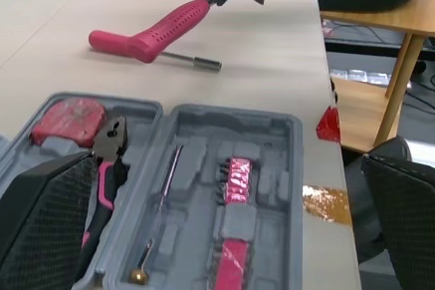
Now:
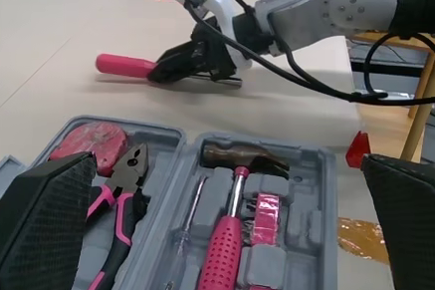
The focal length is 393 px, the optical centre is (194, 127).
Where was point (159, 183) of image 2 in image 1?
[138, 152]
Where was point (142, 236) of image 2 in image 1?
[124, 200]
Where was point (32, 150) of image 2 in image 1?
[13, 125]
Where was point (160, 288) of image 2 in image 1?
[142, 245]
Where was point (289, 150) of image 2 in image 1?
[259, 119]
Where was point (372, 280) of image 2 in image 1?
[335, 233]
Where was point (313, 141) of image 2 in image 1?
[285, 111]
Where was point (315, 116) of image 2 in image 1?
[287, 88]
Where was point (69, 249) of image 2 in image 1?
on the gripper
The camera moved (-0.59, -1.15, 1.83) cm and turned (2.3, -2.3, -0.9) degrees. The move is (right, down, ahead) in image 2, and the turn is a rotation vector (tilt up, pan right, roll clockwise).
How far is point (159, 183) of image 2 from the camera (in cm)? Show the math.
Same point in image 1: (138, 152)
Lens distortion: small
With the camera's turn undone = (138, 152) rotated by (-2.3, 2.3, 0.9) degrees = (153, 167)
Disparity in y = 167 - 183 = -16 px
Pixels from centre = 167 - 127 = 40 px
Depth = (focal length × move down - pixels from centre × move ahead) / disparity = (393 × (-1.15) - 40 × 1.83) / (-16) = (-451.95 - 73.2) / (-16) = -525.15 / (-16) = 32.8 cm
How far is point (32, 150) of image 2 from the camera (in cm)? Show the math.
Same point in image 1: (13, 125)
Lens distortion: small
With the camera's turn undone = (13, 125) rotated by (-2.3, 2.3, 0.9) degrees = (32, 138)
Disparity in y = 138 - 150 = -12 px
Pixels from centre = 138 - 127 = 11 px
Depth = (focal length × move down - pixels from centre × move ahead) / disparity = (393 × (-1.15) - 11 × 1.83) / (-12) = (-451.95 - 20.13) / (-12) = -472.08 / (-12) = 39.3 cm
